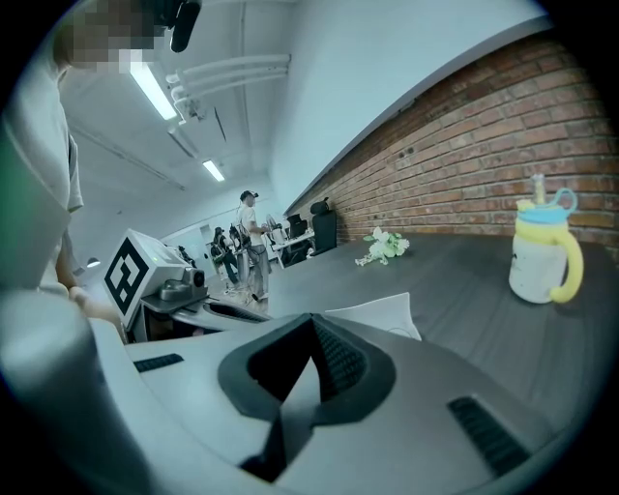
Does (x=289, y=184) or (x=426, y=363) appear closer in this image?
(x=426, y=363)

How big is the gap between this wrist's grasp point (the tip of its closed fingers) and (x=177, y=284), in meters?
0.141

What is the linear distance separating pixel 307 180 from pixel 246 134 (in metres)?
2.069

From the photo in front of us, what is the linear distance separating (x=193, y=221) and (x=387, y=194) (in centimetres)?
510.8

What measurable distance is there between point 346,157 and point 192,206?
480.0cm

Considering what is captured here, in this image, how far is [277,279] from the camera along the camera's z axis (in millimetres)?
711

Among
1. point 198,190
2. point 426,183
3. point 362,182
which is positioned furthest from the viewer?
point 198,190

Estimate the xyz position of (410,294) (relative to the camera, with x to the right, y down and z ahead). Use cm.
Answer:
(23.2, 11.6, 29.5)

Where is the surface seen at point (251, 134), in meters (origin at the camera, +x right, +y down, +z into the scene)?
(-1.220, -2.270, 2.471)

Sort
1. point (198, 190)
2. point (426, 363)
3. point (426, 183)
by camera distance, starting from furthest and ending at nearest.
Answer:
1. point (198, 190)
2. point (426, 183)
3. point (426, 363)

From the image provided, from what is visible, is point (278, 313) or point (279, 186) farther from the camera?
point (279, 186)

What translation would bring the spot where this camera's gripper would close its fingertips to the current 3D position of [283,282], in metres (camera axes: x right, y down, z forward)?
(-0.117, 0.118, 0.536)

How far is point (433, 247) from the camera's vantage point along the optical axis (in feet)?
1.517

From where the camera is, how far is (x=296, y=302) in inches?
17.55

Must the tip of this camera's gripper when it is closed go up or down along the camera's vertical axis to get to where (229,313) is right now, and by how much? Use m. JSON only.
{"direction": "down", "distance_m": 0.030}

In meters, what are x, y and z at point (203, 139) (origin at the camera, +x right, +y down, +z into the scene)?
(-1.830, -1.794, 1.827)

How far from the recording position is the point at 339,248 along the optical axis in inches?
35.01

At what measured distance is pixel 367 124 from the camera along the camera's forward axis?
0.688 m

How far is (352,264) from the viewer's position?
598 millimetres

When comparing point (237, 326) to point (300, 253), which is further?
point (300, 253)

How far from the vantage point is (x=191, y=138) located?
1614mm

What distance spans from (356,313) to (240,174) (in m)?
5.087

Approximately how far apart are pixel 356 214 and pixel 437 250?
3.219 ft

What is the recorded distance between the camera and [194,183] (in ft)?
11.741

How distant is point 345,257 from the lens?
70.3 centimetres

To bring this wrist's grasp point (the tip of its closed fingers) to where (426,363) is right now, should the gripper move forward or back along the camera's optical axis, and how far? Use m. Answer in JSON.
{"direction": "back", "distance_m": 0.063}

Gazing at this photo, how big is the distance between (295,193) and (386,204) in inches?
73.22
